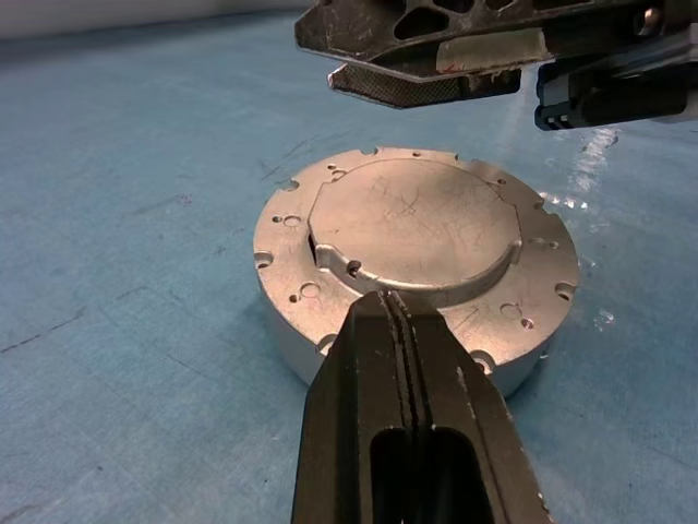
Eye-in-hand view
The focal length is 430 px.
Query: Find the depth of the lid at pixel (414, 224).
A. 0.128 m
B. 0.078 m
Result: A
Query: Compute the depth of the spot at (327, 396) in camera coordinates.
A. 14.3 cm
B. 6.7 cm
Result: B
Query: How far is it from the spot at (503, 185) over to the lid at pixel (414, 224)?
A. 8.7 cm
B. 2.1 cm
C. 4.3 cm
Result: C
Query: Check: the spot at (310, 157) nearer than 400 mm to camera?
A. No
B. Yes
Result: B
